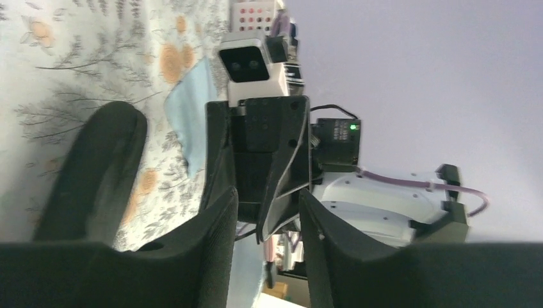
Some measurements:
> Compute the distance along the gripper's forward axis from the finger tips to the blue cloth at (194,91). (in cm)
Approximately 24.3 cm.
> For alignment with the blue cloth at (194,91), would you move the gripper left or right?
Left for the blue cloth at (194,91).
